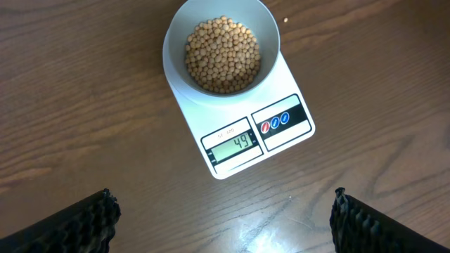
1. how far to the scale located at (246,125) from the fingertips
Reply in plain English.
The Euclidean distance from the gripper fingertips to the scale located at (246,125) is 20.8 cm.
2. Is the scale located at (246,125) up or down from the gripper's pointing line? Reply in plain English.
For pointing at the scale located at (246,125), the required vertical shift in the gripper's frame is down.
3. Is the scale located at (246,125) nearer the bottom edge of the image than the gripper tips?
No.
